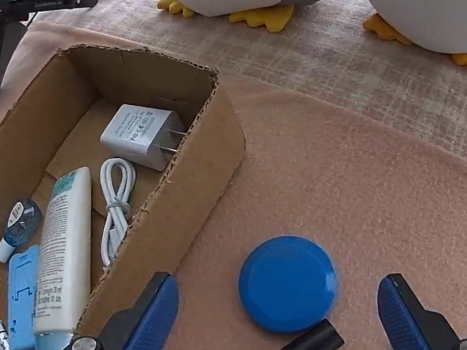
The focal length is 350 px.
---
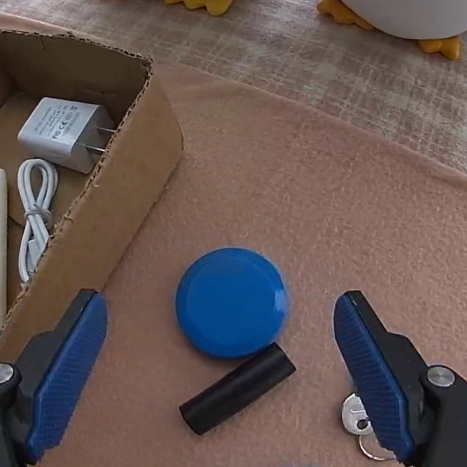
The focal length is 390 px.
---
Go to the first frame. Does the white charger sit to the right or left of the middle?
left
